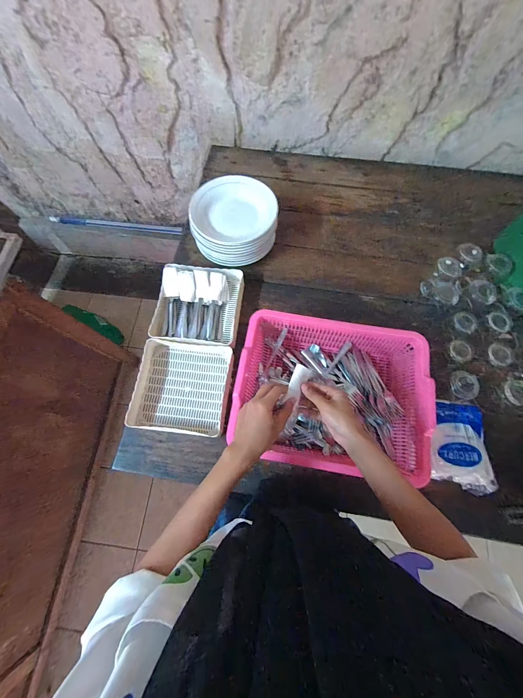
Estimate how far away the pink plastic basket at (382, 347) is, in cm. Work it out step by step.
Edge pixels: (234, 383), (436, 415)
Physical span ≈ 45.3 cm
Span in the image = √((436 - 234)² + (415 - 383)²) = 205 px
Focal length ≈ 270 px
Distance = focal length · physical span / span in the image = 270 · 45.3 / 205 = 59.7 cm
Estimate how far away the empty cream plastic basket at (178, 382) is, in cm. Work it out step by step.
Edge pixels: (135, 382), (228, 394)
Physical span ≈ 22.5 cm
Span in the image = √((228 - 135)² + (394 - 382)²) = 94 px
Distance = focal length · physical span / span in the image = 270 · 22.5 / 94 = 64.6 cm
